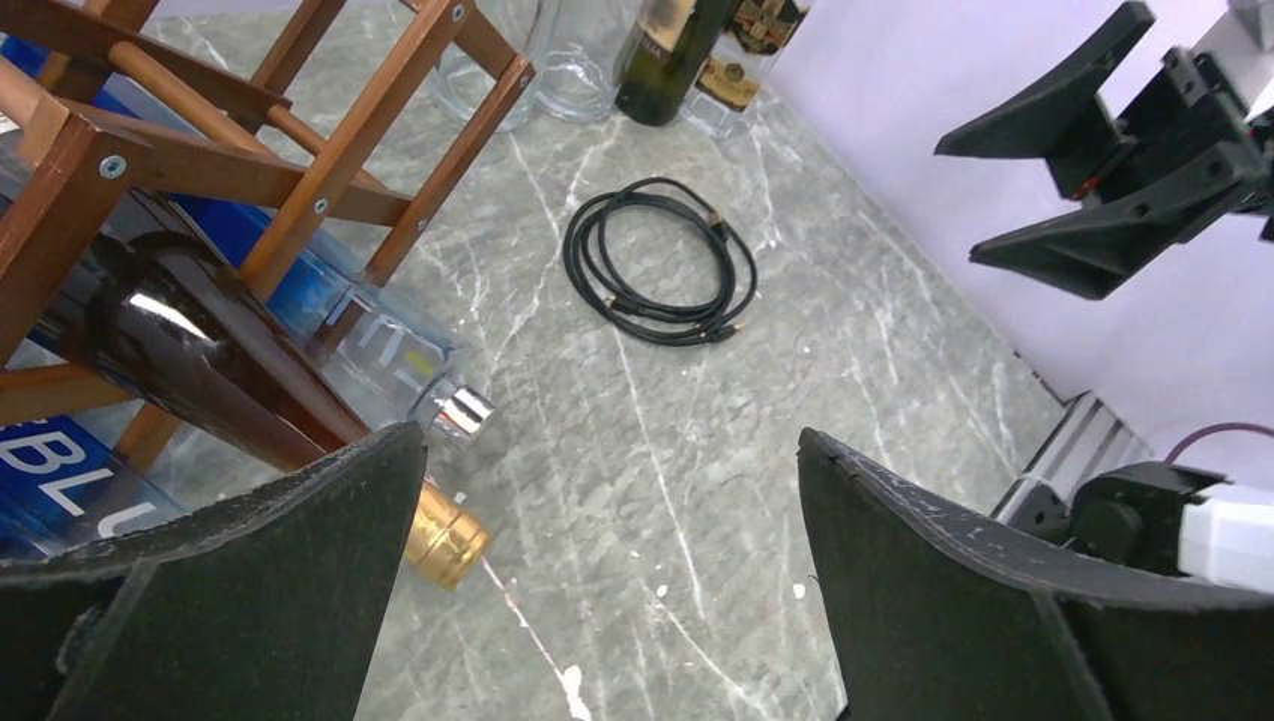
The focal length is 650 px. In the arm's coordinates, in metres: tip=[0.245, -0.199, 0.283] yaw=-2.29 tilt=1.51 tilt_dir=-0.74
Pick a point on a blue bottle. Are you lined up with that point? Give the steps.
Blue bottle: at (352, 323)
Going straight down, the gripper lands at: (441, 659)
Offset right in the image ~ -0.082 m
Offset up in the image ~ 0.130 m
Image right, in the arm's axes = (cos(yaw), sin(yaw)) = (cos(-2.29), sin(-2.29)) = (-0.659, -0.752)
Image up, in the arm's axes = (-sin(yaw), cos(yaw)) = (0.752, -0.659)
Move = offset right * image right + offset up * image up = -0.082 * (-0.659, -0.752) + 0.130 * (0.752, -0.659) = (0.152, -0.024) m
Target = tip + move = (0.245, -0.199) + (0.152, -0.024) = (0.397, -0.223) m
Length of the move = sqrt(0.152**2 + (-0.024)**2) = 0.154 m
Lined up (within 0.02 m)? 0.154 >= 0.02, so no
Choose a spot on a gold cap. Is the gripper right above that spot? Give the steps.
Gold cap: at (445, 536)
Going straight down, the gripper lands at: (441, 659)
Offset right in the image ~ -0.022 m
Offset up in the image ~ 0.016 m
Image right, in the arm's axes = (cos(yaw), sin(yaw)) = (cos(-2.29), sin(-2.29)) = (-0.659, -0.752)
Image up, in the arm's axes = (-sin(yaw), cos(yaw)) = (0.752, -0.659)
Move = offset right * image right + offset up * image up = -0.022 * (-0.659, -0.752) + 0.016 * (0.752, -0.659) = (0.027, 0.006) m
Target = tip + move = (0.245, -0.199) + (0.027, 0.006) = (0.272, -0.193) m
Length of the move = sqrt(0.027**2 + 0.006**2) = 0.028 m
Lined up (within 0.02 m)? 0.028 >= 0.02, so no
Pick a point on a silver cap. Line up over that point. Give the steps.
Silver cap: at (464, 410)
Going straight down, the gripper lands at: (441, 659)
Offset right in the image ~ -0.019 m (measured in the arm's xy plane; from this camera angle, the point appears right of the landing spot)
Offset up in the image ~ 0.104 m
Image right, in the arm's axes = (cos(yaw), sin(yaw)) = (cos(-2.29), sin(-2.29)) = (-0.659, -0.752)
Image up, in the arm's axes = (-sin(yaw), cos(yaw)) = (0.752, -0.659)
Move = offset right * image right + offset up * image up = -0.019 * (-0.659, -0.752) + 0.104 * (0.752, -0.659) = (0.091, -0.054) m
Target = tip + move = (0.245, -0.199) + (0.091, -0.054) = (0.336, -0.253) m
Length of the move = sqrt(0.091**2 + (-0.054)**2) = 0.106 m
Lined up before the move (within 0.02 m)? 0.106 >= 0.02, so no
